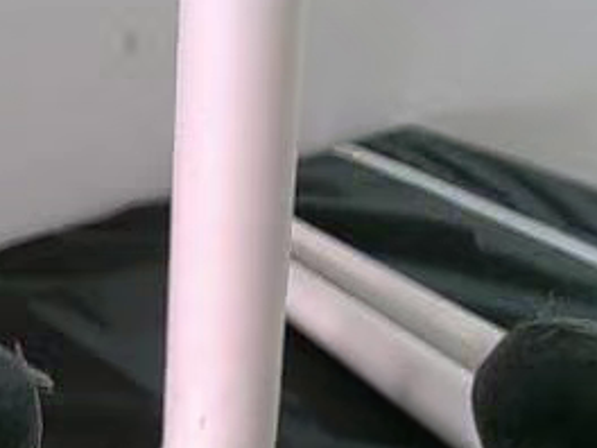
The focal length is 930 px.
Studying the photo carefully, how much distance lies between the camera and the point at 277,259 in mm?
259

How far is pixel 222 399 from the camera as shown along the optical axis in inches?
10.17

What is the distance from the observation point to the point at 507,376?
10.0 cm

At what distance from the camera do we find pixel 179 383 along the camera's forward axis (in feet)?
0.85

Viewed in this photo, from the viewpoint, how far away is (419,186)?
84.2 cm

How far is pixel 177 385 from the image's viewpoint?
0.26 metres

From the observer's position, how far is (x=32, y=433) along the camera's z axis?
0.09m
